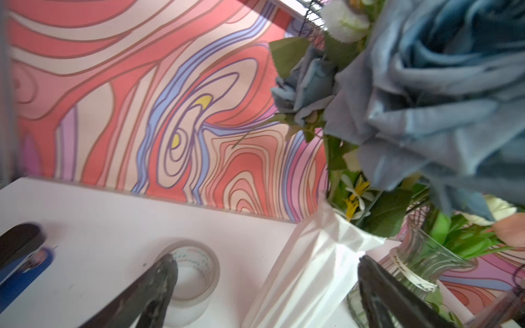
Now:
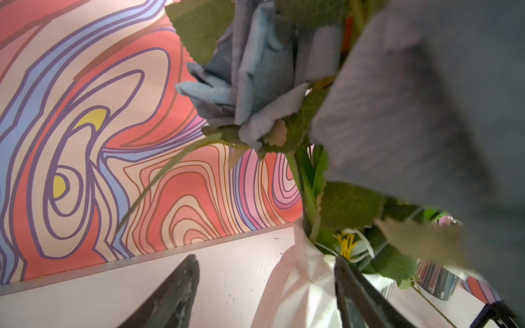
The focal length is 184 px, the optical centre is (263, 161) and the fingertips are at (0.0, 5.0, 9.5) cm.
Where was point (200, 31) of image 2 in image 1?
[286, 57]
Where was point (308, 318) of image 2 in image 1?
[315, 249]
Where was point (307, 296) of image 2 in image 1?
[317, 237]
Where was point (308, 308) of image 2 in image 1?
[316, 243]
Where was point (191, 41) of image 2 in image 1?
[279, 62]
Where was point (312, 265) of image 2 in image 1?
[325, 215]
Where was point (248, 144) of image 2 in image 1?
[297, 123]
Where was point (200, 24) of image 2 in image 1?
[287, 53]
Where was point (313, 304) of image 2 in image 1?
[320, 242]
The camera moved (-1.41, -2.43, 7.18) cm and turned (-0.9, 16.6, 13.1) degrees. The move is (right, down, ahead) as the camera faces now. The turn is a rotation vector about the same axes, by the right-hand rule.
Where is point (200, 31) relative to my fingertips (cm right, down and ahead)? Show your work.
Same point in image 1: (286, 57)
Lens distortion: small, but non-square pixels can throw off triangulation
Estimated depth: about 10.2 cm
Right of the camera: about -3.5 cm
Down from the camera: about -6.8 cm
Offset = (right, down, depth) - fingertips = (-3.5, -6.8, 10.2) - (0.0, 5.0, 9.5) = (-3.5, -11.8, 0.7) cm
Would closing now pinch that exact spot? no
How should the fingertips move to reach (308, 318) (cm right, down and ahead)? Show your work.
Same point in image 1: (315, 249)
Lens distortion: small
With the camera's turn undone = (315, 249) rotated by (0.9, -16.6, -13.1) degrees = (278, 234)
Disparity in y = 234 - 318 = -84 px
Pixels from centre = 234 - 161 = 73 px
Depth = (focal length * move down - pixels from centre * move ahead) / disparity = (184 * (-2.43) - 73 * 7.18) / (-84) = (-447.12 - 524.14) / (-84) = -971.26 / (-84) = 11.6 cm
Right of the camera: about 2.9 cm
Down from the camera: about 9.3 cm
Offset = (right, down, depth) - fingertips = (2.9, 9.3, 11.6) - (0.0, 5.0, 9.5) = (2.9, 4.3, 2.1) cm
Would closing now pinch that exact spot? no
